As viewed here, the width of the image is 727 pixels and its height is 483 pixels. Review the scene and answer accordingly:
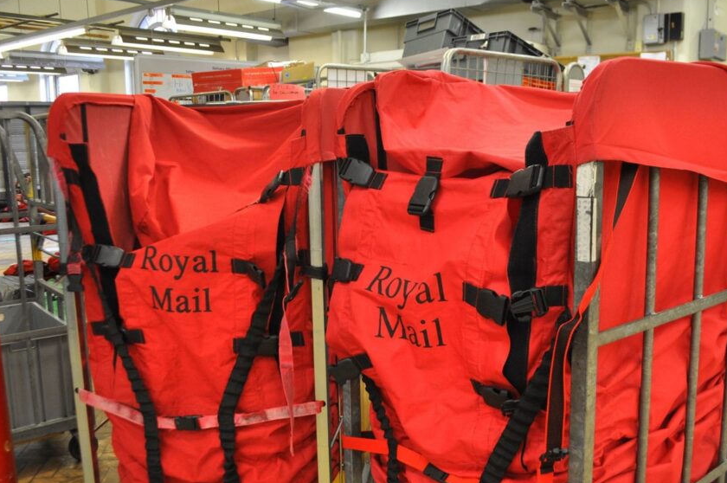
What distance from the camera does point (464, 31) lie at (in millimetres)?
5224

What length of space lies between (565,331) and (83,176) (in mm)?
1563

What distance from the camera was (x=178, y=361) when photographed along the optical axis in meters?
2.11

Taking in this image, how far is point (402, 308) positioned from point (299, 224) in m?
0.53

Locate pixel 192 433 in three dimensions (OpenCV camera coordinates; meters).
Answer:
(-0.55, 0.61, 2.11)

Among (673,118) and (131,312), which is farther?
(131,312)

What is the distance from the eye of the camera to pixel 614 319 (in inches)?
60.1

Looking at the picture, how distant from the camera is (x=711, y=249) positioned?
6.04ft

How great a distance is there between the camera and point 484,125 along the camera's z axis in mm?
1976

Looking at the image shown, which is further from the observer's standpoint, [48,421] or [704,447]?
[48,421]

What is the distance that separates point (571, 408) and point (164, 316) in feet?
4.11

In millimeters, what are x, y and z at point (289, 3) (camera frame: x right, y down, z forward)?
(-1014, -3253, 9142)

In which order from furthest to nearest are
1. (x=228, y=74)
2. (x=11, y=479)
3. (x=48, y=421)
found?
(x=228, y=74), (x=48, y=421), (x=11, y=479)

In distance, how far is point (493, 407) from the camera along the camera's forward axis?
1.58 m

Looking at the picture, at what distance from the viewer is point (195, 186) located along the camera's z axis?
2283mm

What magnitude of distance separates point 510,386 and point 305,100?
3.47 ft

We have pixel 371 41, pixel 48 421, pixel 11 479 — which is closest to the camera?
pixel 11 479

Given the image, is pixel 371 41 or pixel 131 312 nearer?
pixel 131 312

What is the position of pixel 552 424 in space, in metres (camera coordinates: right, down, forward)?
(0.42, 0.41, 1.48)

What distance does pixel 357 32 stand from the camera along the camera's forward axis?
41.8 feet

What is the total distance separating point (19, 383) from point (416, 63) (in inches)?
118

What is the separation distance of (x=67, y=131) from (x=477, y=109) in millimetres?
1289

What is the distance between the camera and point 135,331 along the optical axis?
210 cm
